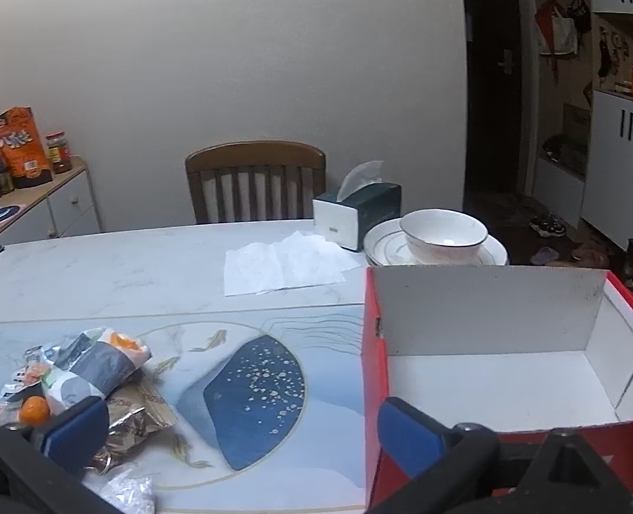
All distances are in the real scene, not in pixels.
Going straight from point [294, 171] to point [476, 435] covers 131 centimetres.
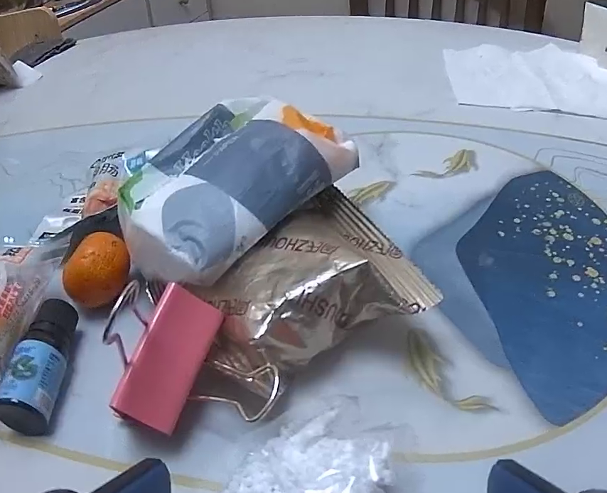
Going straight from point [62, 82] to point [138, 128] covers 23 centimetres.
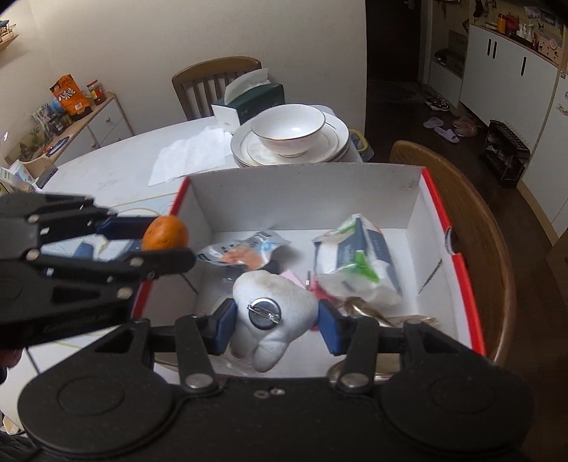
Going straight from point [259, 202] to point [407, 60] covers 295 centimetres.
